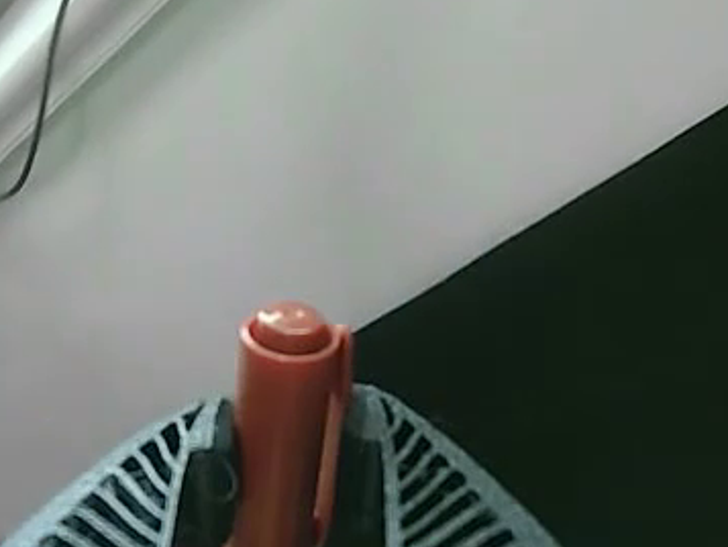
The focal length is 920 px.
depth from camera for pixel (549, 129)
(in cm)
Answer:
44.9 centimetres.
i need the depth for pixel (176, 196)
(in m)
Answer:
0.448 metres.
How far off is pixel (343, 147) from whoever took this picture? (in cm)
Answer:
43.9 centimetres.
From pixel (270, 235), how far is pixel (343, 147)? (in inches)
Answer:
2.8 inches.
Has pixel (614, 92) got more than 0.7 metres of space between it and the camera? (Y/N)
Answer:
N.
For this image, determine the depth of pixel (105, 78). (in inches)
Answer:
15.1 inches.
